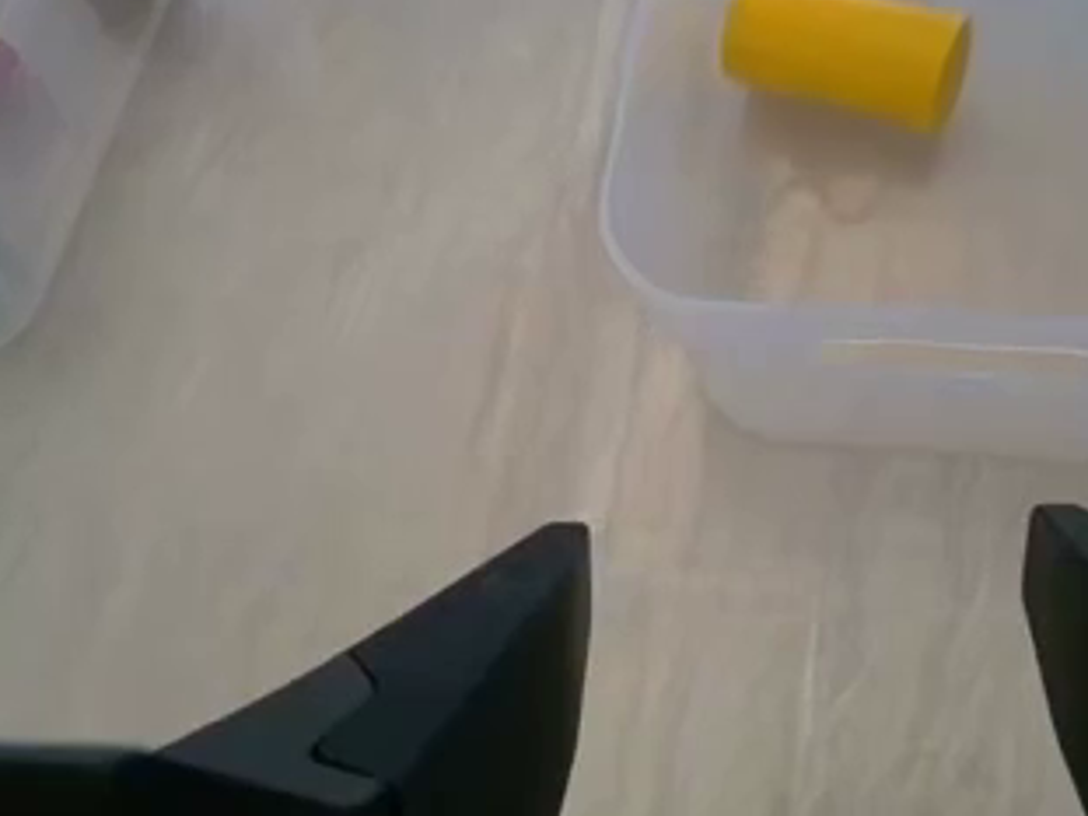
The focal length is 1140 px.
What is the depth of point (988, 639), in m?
0.252
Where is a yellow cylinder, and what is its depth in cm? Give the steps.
Pixel: (848, 43)
Opposite edges: (721, 23), (960, 76)
Apparent size = √((960 - 721)² + (76 - 23)²) = 245 px
True size ≈ 6.4 cm
Distance from the camera = focal length · true size / apparent size = 1140 · 6.4 / 245 = 29.8 cm
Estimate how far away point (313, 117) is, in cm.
34.6
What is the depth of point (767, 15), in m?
0.296
